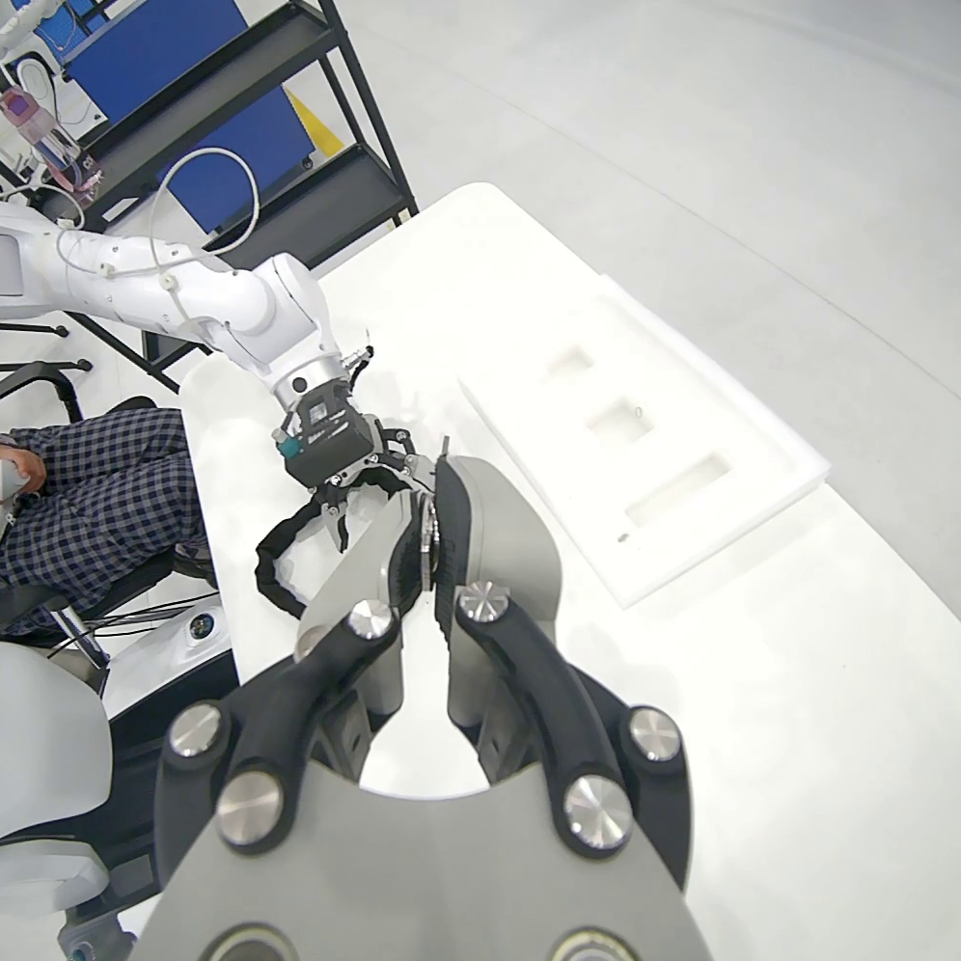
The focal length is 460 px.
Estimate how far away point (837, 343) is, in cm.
103.7
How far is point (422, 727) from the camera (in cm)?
42.6
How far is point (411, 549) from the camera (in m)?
0.109
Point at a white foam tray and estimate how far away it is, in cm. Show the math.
Location: (645, 447)
Opposite edges: (542, 498), (719, 367)
Size in pixels = √((719 - 542)² + (498 - 367)²) = 220 px
Actual size ≈ 20.8 cm
Depth = focal length · actual size / size in pixels = 460 · 20.8 / 220 = 43.5 cm
